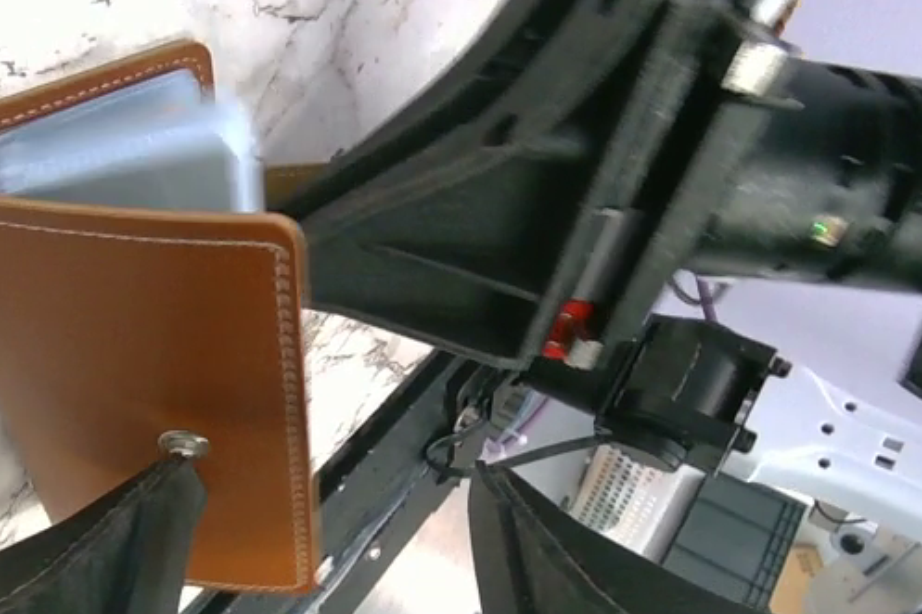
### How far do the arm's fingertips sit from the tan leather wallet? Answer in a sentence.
I'd put it at 5.0 cm.

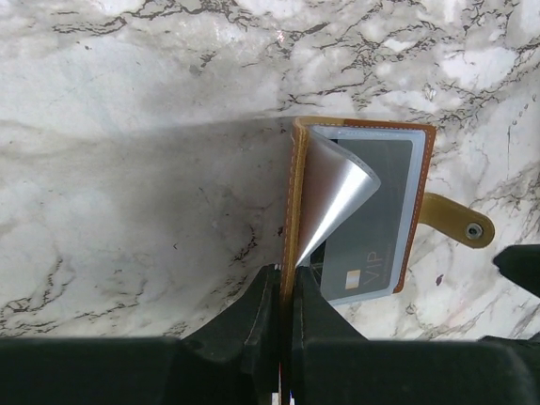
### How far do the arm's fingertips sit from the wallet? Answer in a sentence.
I'd put it at 4.2 cm.

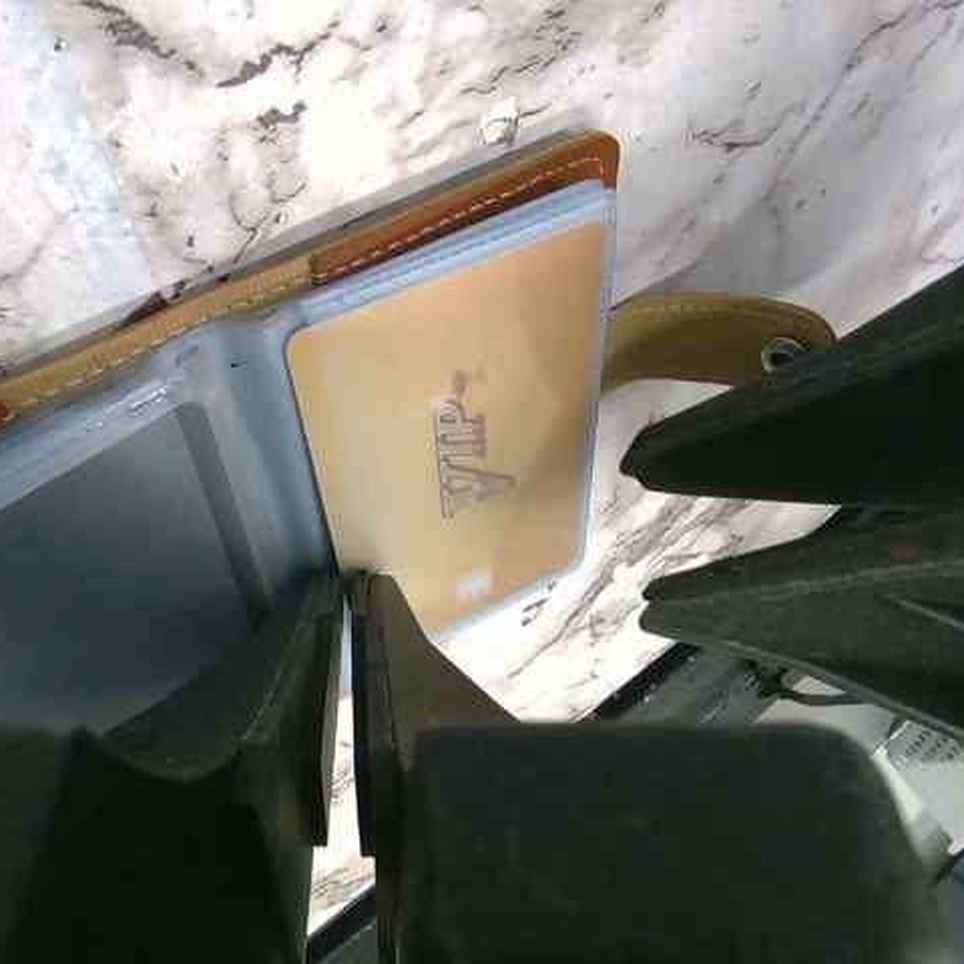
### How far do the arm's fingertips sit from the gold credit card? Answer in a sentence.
I'd put it at 4.4 cm.

